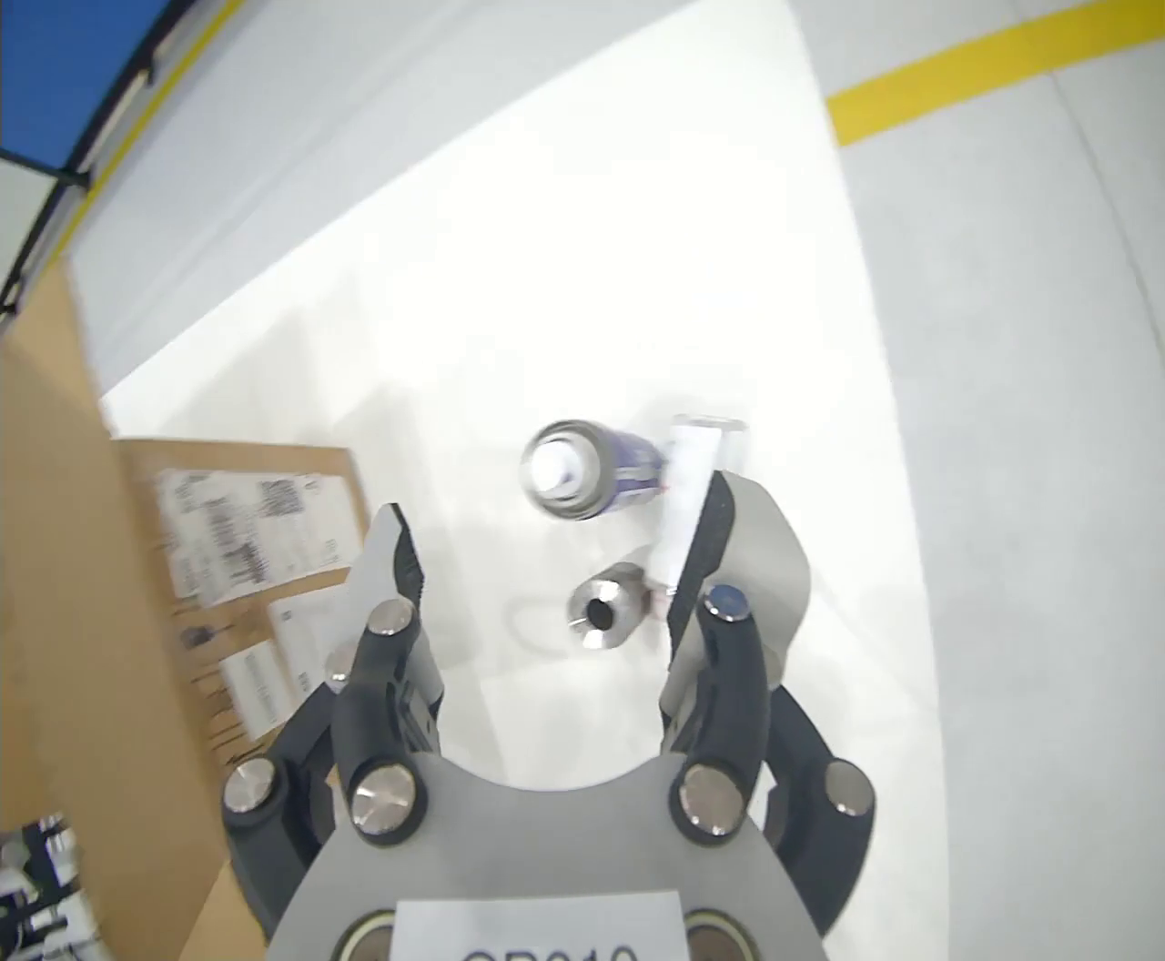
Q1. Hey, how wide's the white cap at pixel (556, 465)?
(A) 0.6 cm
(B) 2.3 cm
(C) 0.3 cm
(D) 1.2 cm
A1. B

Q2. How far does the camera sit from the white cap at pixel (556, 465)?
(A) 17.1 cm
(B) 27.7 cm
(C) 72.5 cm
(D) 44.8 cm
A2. A

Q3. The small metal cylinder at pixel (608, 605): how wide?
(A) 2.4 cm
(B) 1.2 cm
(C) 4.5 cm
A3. C

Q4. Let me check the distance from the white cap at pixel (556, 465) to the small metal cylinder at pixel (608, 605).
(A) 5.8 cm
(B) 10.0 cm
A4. B

